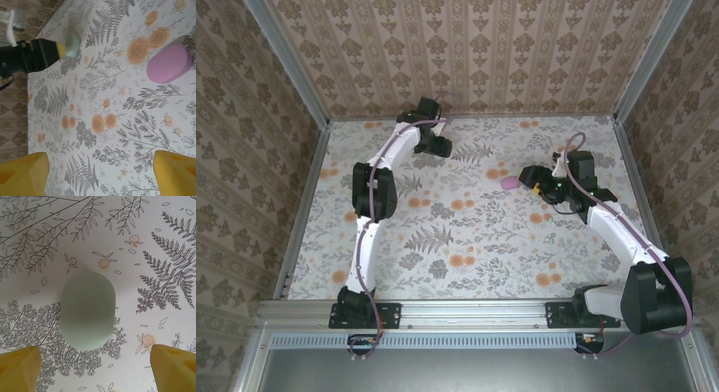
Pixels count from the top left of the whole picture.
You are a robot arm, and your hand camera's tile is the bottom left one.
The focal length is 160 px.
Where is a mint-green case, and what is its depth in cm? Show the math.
Location: (87, 310)
Edges: (85, 351), (89, 271)
Size in pixels = √((89 − 85)² + (351 − 271)²) = 80 px
True size ≈ 6.0 cm
Depth = focal length × true size ÷ size in pixels = 160 × 6.0 ÷ 80 = 12.0 cm
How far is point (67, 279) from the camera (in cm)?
13.9
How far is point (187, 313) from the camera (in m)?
0.144
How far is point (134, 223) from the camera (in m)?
0.138
